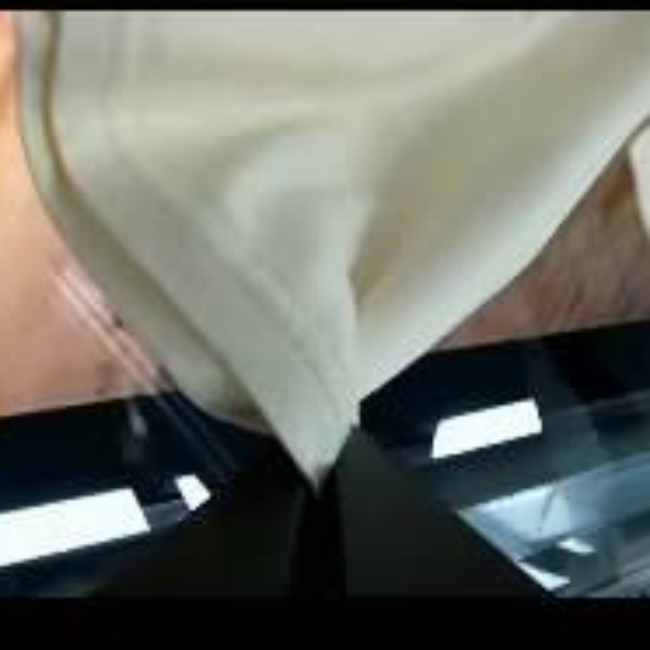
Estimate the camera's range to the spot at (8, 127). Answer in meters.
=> Approximately 0.207 m.
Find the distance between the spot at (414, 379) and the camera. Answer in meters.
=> Approximately 0.337 m.
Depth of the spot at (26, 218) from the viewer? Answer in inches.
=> Approximately 8.6 in.
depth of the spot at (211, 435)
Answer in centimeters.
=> Approximately 28.4 cm.
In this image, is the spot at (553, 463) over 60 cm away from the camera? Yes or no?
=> No.
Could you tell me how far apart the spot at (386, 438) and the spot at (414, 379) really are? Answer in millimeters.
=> Approximately 27 mm.
